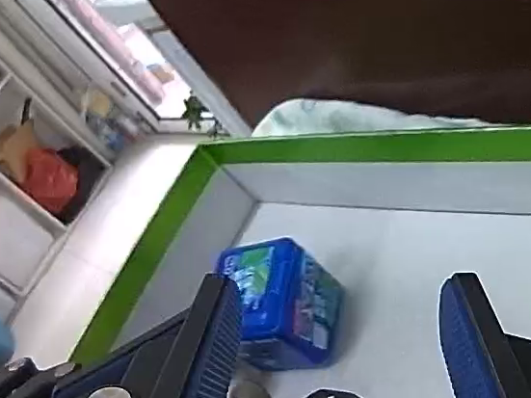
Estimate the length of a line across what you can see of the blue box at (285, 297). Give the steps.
Real span: about 7.0 cm
Endpoints: (267, 240), (308, 368)
Apparent span = sqrt((308 - 267)^2 + (368 - 240)^2) = 134 px
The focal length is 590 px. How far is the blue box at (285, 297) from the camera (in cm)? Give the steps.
Distance from the camera = focal length * real span / apparent span = 590 * 7.0 / 134 = 30.8 cm
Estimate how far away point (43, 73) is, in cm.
206.1
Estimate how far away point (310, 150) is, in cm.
33.8
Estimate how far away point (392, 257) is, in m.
0.324
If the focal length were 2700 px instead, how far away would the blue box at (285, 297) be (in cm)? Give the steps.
Distance from the camera = focal length * real span / apparent span = 2700 * 7.0 / 134 = 141.0 cm
